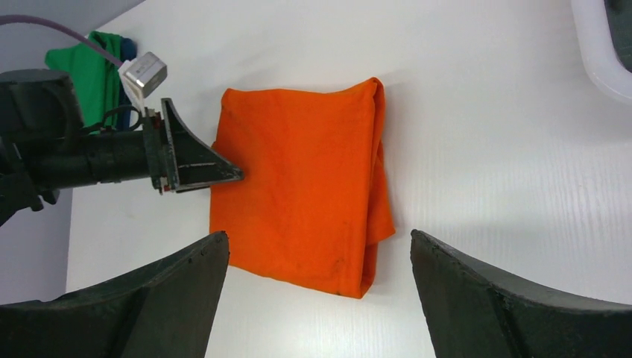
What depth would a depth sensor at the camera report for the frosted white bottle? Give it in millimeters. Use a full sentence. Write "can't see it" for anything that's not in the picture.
can't see it
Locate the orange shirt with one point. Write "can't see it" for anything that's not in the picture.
(298, 194)
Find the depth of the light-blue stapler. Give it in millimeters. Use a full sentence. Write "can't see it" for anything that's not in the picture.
can't see it
